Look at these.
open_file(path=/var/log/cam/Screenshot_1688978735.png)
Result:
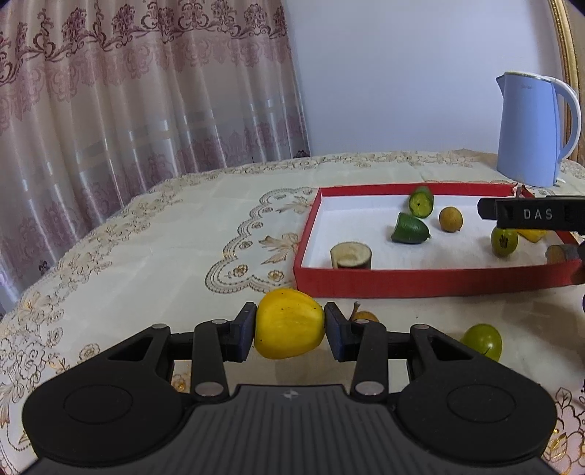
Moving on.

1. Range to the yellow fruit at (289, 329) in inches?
5.1
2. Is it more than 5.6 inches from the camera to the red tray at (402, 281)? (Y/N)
Y
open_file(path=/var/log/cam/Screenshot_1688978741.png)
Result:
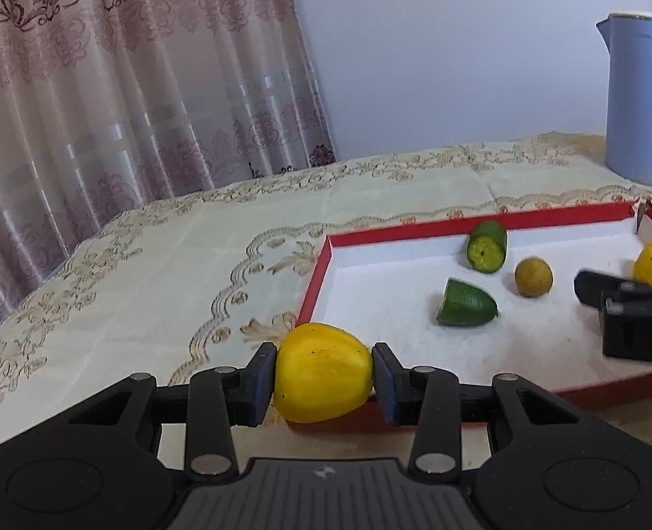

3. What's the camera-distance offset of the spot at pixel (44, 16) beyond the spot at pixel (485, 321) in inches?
13.0
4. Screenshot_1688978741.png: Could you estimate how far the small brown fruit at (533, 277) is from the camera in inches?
9.8
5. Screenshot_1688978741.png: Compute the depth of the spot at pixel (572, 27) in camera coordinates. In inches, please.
31.5
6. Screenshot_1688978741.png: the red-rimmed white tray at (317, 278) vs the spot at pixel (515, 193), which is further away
spot at pixel (515, 193)
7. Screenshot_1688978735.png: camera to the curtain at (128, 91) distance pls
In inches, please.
27.5
